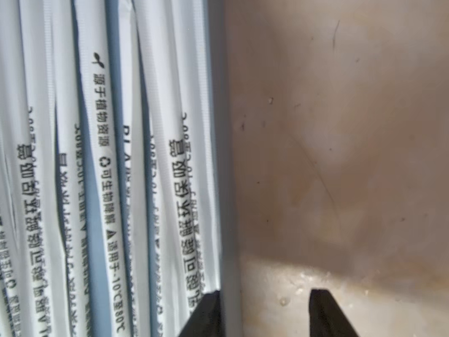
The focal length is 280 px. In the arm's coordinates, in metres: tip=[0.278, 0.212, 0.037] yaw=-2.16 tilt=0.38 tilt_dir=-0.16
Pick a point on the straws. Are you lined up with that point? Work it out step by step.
Straws: pixel (100, 124)
Spot straight below the gripper: (274, 269)
Error right in the image ≈ -0.070 m
Error up in the image ≈ 0.058 m
Image right, in the arm's axes = (cos(yaw), sin(yaw)) = (cos(-2.16), sin(-2.16)) = (-0.556, -0.831)
Image up, in the arm's axes = (-sin(yaw), cos(yaw)) = (0.831, -0.556)
Move = error right × image right + error up × image up = -0.070 × (-0.556, -0.831) + 0.058 × (0.831, -0.556) = (0.087, 0.026) m
New position = tip + move = (0.278, 0.212) + (0.087, 0.026) = (0.365, 0.238) m
Length of the move = √(0.087² + 0.026²) = 0.091 m
Lined up (within 0.02 m)? 0.091 ≥ 0.02, so no
